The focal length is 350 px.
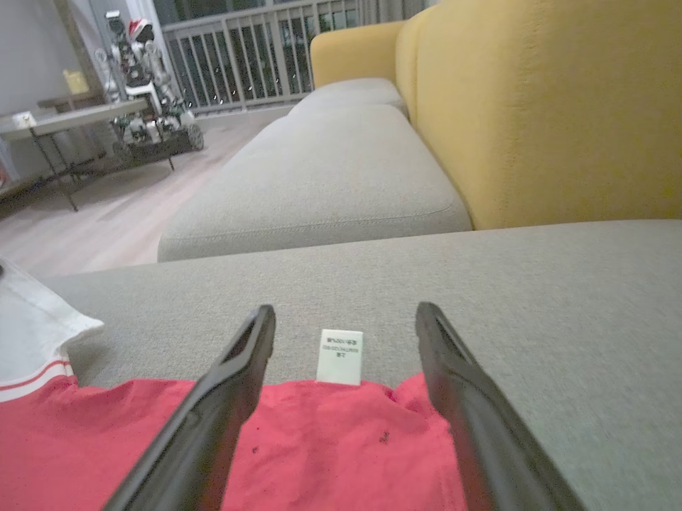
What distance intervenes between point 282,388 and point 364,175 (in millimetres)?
529

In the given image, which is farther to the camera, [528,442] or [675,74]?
[675,74]

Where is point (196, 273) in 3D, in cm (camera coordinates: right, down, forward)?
(-16.3, 2.1, 39.5)

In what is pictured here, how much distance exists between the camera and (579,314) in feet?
0.844

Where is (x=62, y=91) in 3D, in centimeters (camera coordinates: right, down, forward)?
(-226.0, -133.0, 286.0)

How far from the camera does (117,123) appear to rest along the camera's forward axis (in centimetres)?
275.9

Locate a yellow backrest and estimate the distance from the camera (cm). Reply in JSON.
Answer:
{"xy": [559, 106], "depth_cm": 45.6}

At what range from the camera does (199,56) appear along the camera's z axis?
12.402 ft

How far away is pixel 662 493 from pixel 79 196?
2.846 metres

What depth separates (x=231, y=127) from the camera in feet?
12.480

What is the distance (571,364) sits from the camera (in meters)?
0.218

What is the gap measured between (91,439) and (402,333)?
21.5 centimetres

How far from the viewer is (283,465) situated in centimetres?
16.6

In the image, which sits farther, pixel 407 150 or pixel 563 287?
pixel 407 150

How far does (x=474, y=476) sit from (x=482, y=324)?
0.208 m

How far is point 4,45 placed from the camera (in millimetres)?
2405

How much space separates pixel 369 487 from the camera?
0.516 feet

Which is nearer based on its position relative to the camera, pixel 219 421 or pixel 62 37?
pixel 219 421
